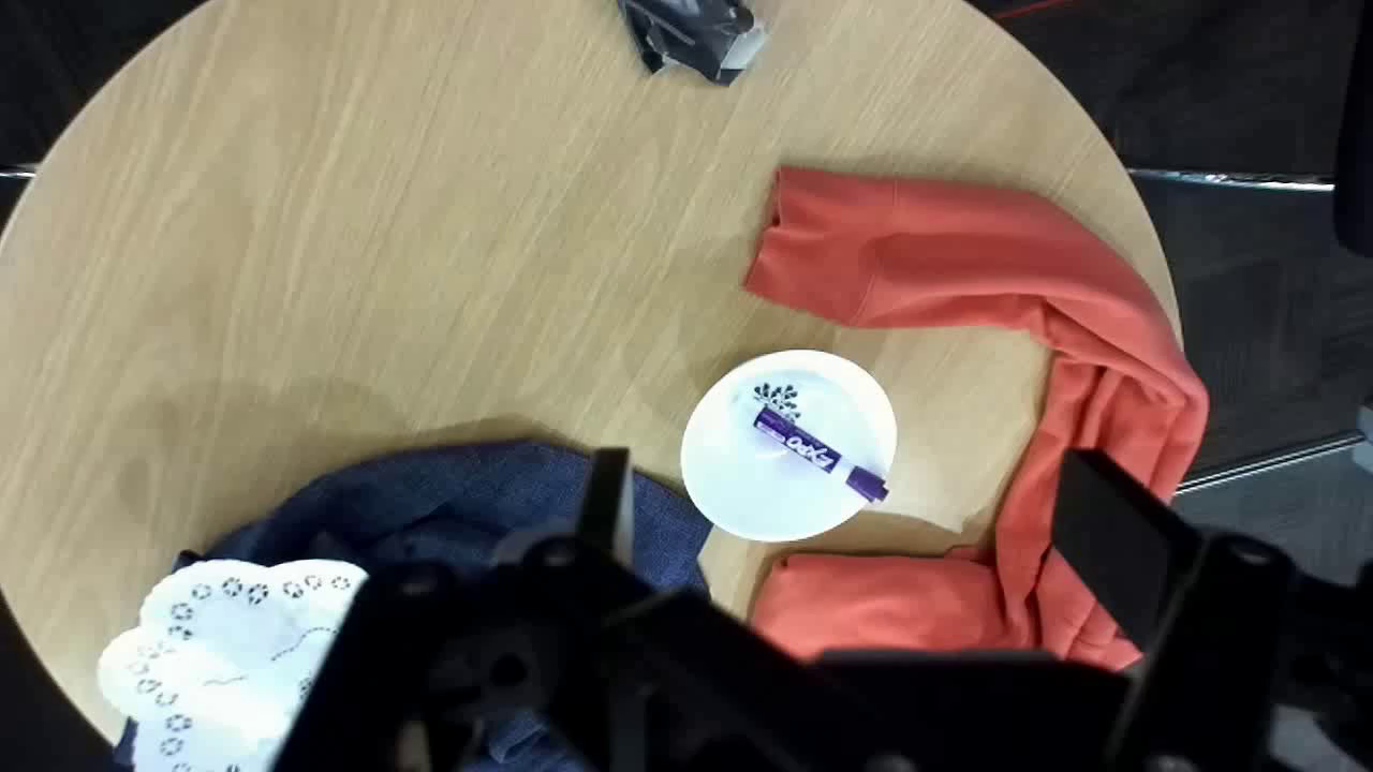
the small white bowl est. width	0.152 m.
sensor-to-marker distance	0.557 m.
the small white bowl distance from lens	0.576 m.
